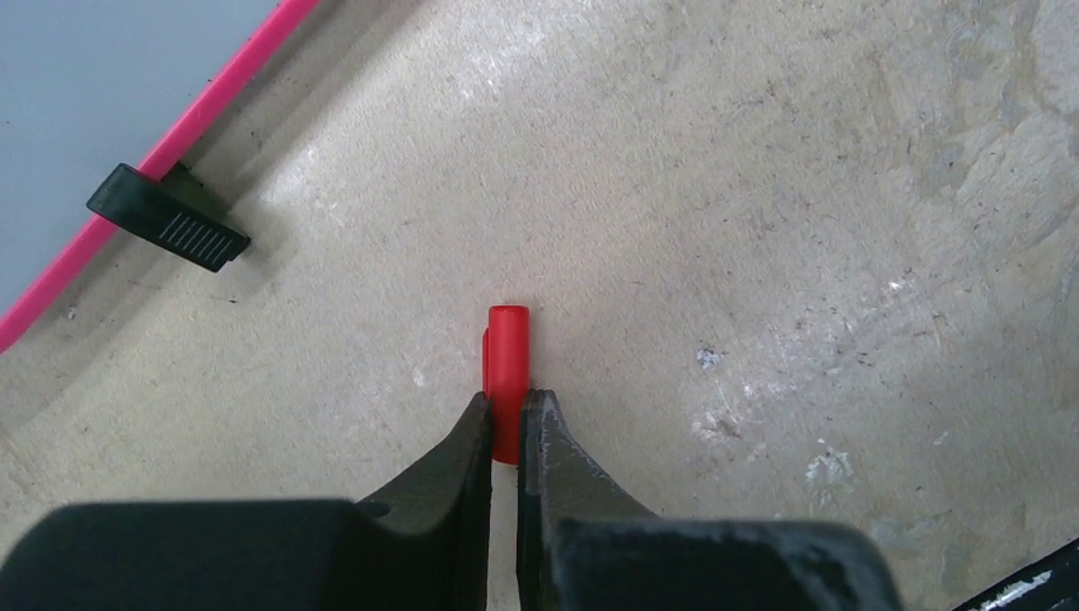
From the camera, how far is the red cap at (507,358)? Give it in inches. Tell me briefly.
Answer:
The red cap at (507,358) lies at roughly 5.7in from the camera.
the red cap at (507,358) how wide
Give it in inches. Tell me briefly.
Answer:
Measured across, the red cap at (507,358) comes to 0.5in.
The red cap at (507,358) — real length? Give it in inches. Tell me briefly.
Answer:
The real-world length of the red cap at (507,358) comes to approximately 1.6in.
